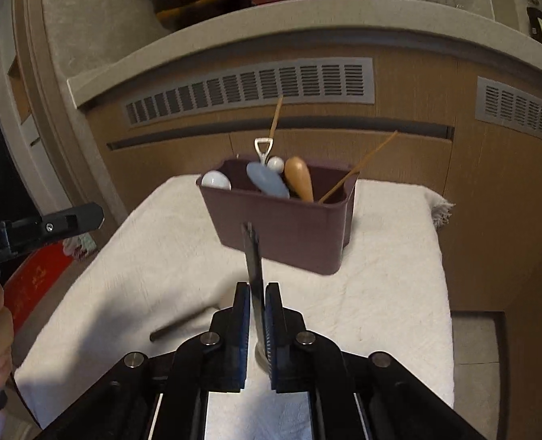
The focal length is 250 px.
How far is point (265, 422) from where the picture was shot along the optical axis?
16.4 cm

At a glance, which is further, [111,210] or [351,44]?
[111,210]

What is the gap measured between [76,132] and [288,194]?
71.5 cm

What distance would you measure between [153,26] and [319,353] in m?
1.208

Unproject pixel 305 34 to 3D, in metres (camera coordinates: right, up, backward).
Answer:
(0.062, 0.305, -0.321)

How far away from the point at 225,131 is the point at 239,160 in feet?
0.648

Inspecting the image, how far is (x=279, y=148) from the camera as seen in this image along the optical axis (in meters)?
0.479

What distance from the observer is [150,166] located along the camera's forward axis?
24.45 inches

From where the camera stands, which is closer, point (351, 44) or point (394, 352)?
point (394, 352)

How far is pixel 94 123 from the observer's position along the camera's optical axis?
58.4 centimetres

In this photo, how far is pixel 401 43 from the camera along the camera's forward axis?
10.90 inches

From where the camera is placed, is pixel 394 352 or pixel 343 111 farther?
pixel 343 111

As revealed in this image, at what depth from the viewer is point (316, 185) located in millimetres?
306

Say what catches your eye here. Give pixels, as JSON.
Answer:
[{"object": "spoon handle", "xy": [255, 270]}]

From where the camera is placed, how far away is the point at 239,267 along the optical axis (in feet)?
1.057

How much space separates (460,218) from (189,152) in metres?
0.634

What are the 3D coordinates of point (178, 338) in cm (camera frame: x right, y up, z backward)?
(-10.3, -13.5, -24.3)

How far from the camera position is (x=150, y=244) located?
0.384 meters
